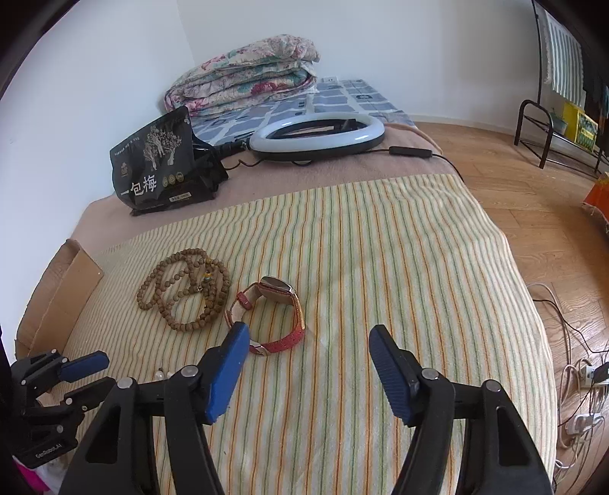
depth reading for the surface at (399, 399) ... 2.7 inches
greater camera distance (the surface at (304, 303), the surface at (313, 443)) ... the surface at (304, 303)
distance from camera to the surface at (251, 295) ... 7.3 inches
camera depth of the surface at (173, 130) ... 10.4 inches
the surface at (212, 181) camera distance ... 12.8 inches
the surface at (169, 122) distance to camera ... 10.0 inches
